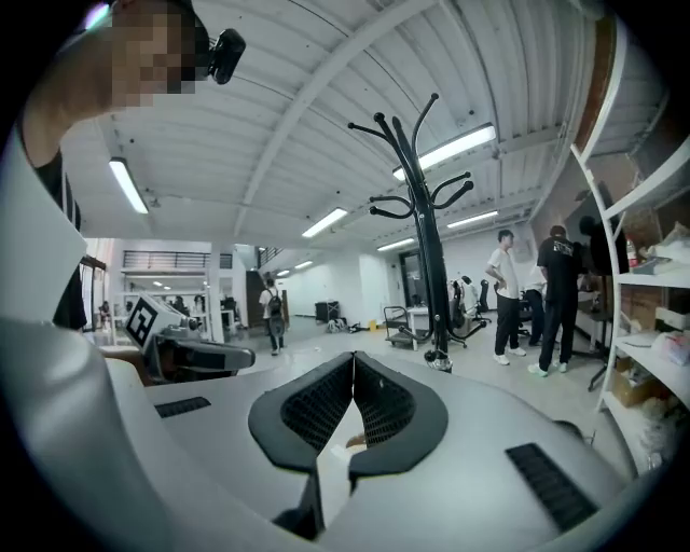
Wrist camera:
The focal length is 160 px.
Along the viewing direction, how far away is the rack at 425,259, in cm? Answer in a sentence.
The rack at 425,259 lies at roughly 38.3 cm from the camera.

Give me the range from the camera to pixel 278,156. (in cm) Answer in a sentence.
In camera coordinates, pixel 278,156 has a depth of 163.7 cm.

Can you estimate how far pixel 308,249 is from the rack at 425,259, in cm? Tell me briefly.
Straight-line distance, the rack at 425,259 to pixel 308,249: 434.5 cm.

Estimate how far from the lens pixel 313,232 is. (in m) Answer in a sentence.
In this image, the depth of pixel 313,232 is roughly 3.091 m.

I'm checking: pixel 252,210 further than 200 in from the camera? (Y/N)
N

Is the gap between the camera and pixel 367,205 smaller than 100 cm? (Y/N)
N

